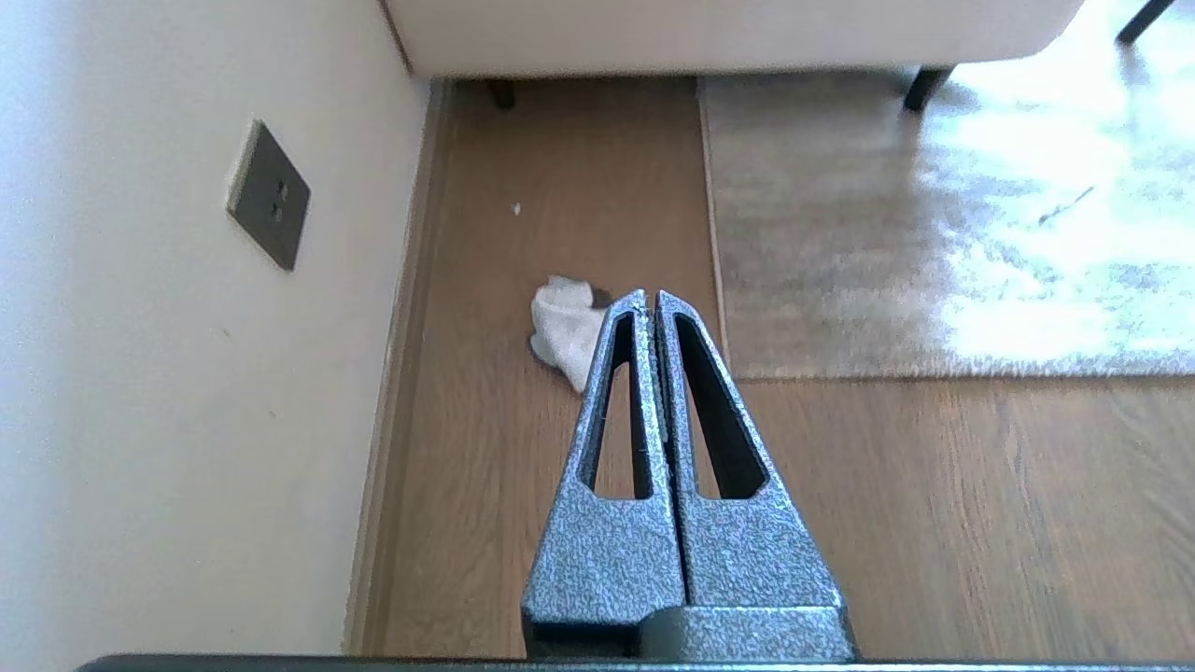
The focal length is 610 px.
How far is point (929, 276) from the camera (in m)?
0.823
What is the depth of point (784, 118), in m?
0.945
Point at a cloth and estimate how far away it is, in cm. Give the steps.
Position in the image: (564, 331)
Edge pixels: (550, 367), (578, 280)
Size in pixels = √((578 − 550)² + (367 − 280)²) = 91 px
Actual size ≈ 11.7 cm
Depth = focal length × actual size ÷ size in pixels = 610 × 11.7 ÷ 91 = 78.4 cm
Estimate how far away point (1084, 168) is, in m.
0.890
